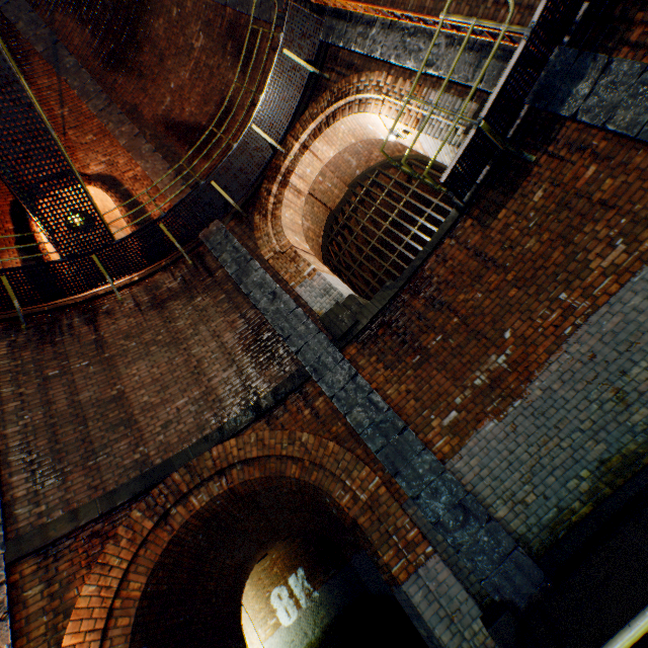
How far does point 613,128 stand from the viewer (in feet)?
13.3

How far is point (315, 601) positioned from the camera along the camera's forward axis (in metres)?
15.9

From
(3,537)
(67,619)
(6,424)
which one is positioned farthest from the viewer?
(6,424)

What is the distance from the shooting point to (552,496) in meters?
4.24

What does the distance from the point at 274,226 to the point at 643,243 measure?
6637 mm

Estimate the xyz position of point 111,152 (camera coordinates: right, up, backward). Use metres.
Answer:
(-6.36, 5.14, -9.71)

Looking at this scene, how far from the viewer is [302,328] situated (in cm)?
635

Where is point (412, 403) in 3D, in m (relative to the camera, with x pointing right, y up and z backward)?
(1.45, -1.30, -5.31)

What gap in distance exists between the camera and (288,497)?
955 cm

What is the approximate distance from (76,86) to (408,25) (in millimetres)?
9534

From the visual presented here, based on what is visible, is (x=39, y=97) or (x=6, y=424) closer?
(x=6, y=424)

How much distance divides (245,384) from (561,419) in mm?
5109

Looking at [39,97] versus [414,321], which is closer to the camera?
[414,321]

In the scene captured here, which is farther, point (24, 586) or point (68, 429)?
point (68, 429)

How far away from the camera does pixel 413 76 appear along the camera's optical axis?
602 centimetres

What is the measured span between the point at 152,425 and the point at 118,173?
799cm

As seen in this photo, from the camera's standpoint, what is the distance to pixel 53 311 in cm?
738

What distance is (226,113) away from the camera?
9359mm

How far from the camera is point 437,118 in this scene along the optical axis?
5.80 m

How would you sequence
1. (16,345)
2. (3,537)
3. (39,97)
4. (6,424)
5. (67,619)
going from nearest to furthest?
(67,619), (3,537), (6,424), (16,345), (39,97)

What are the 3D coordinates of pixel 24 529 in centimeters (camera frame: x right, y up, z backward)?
(-419, -287, -454)

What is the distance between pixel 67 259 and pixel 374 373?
693 cm

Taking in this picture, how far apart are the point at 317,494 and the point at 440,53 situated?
7749 mm
